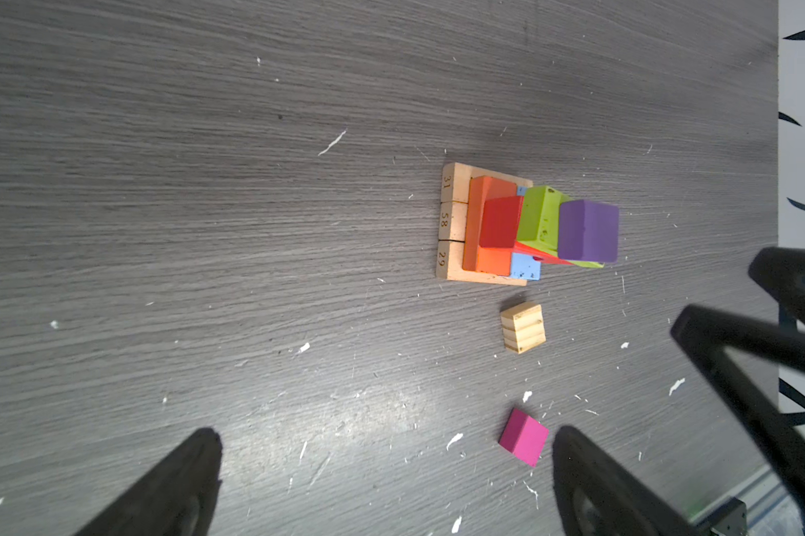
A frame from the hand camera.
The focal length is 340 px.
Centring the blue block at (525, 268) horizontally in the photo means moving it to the left.
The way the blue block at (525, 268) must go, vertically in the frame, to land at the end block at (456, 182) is up.
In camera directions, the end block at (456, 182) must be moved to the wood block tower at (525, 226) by 30mm right, 31mm down and 41mm back.
